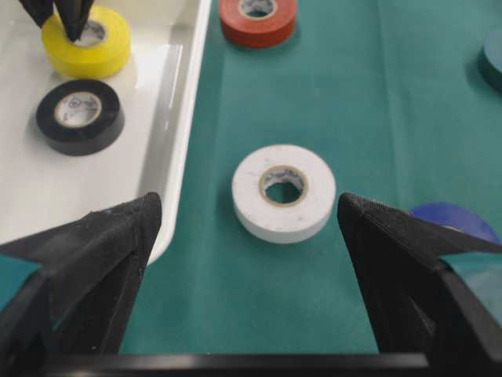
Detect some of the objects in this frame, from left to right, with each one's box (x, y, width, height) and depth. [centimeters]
1. white plastic tray: [0, 0, 211, 262]; 39.4 cm
2. black tape roll: [36, 80, 88, 76]; 42.3 cm
3. red tape roll: [220, 0, 77, 49]; 46.5 cm
4. white tape roll: [232, 145, 104, 98]; 35.5 cm
5. blue tape roll: [411, 203, 89, 40]; 35.6 cm

